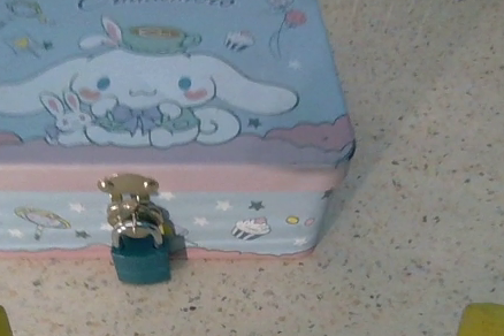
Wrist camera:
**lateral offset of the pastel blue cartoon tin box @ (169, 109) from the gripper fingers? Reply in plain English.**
Seen from the wrist camera, the pastel blue cartoon tin box @ (169, 109) is offset from the fingertips by 1.0 inches left.

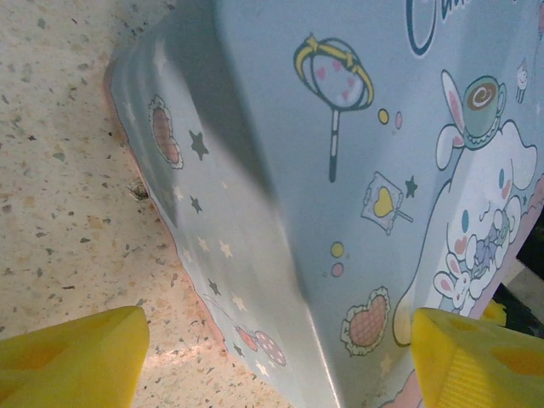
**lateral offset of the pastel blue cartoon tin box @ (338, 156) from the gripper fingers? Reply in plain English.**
Seen from the wrist camera, the pastel blue cartoon tin box @ (338, 156) is offset from the fingertips by 0.4 inches right.

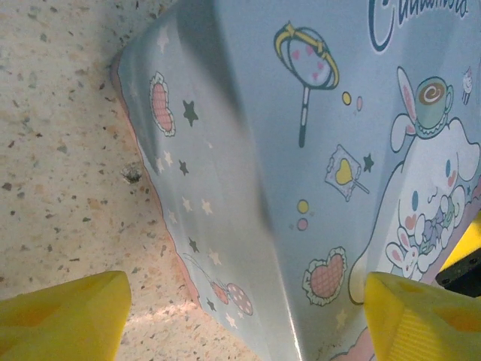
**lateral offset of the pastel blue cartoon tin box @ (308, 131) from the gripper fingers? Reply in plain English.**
Seen from the wrist camera, the pastel blue cartoon tin box @ (308, 131) is offset from the fingertips by 0.5 inches right.

